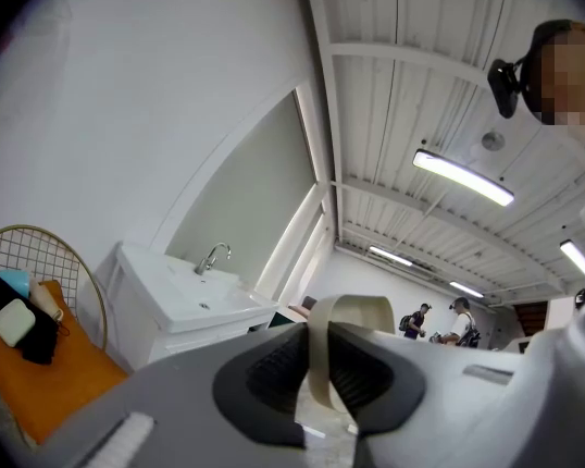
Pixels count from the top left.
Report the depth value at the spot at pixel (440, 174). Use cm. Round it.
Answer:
About 122 cm
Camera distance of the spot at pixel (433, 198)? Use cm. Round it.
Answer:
About 192 cm
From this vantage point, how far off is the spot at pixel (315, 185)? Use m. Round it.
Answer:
About 2.66 m
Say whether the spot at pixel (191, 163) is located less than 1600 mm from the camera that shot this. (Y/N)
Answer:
Y
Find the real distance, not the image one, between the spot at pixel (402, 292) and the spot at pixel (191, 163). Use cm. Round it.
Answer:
About 519 cm
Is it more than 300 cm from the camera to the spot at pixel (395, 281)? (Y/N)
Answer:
Y
